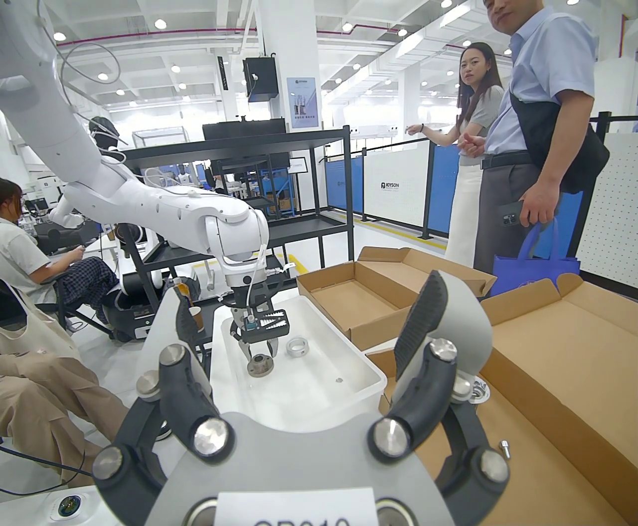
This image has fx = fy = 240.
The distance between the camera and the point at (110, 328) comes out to 1.5 m.
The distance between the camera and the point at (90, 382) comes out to 0.8 m.
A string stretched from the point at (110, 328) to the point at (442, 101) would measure 6.4 m.
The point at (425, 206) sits 2.9 m from the camera.
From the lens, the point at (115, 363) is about 1.3 m away.
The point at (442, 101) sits 4.6 m from the camera.
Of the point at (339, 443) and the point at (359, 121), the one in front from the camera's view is the point at (339, 443).
